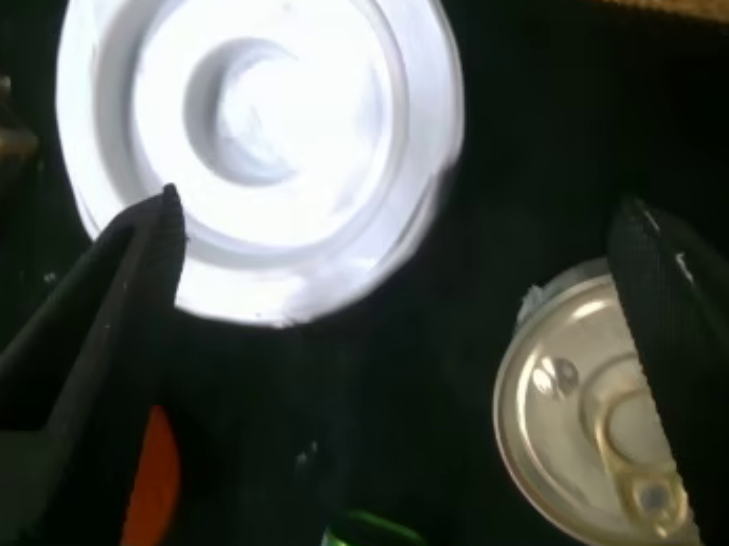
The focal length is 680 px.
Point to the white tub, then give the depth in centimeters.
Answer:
(257, 101), 17.2 centimeters

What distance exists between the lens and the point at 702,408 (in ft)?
0.333

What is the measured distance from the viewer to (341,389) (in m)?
0.203

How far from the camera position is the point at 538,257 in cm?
18.3

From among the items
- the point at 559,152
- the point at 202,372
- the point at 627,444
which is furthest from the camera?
the point at 202,372

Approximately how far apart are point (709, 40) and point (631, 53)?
0.018 m

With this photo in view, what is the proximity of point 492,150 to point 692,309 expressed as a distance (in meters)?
0.088

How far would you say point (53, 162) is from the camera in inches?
8.37

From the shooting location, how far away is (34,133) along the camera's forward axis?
0.696 feet

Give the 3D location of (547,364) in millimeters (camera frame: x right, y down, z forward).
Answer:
(41, 20, 156)

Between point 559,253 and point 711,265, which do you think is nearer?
point 711,265

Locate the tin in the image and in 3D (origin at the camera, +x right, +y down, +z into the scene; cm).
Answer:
(612, 423), at (5.5, 3.3, 15.4)

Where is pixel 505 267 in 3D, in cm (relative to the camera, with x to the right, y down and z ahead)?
(3.8, -0.2, 18.5)

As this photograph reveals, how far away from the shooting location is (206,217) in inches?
6.88

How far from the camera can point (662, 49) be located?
6.59 inches

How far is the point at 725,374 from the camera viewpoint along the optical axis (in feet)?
0.310

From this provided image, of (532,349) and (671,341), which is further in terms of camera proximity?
(532,349)

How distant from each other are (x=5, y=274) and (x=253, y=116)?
11.3cm

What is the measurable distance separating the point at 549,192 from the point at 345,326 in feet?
0.223
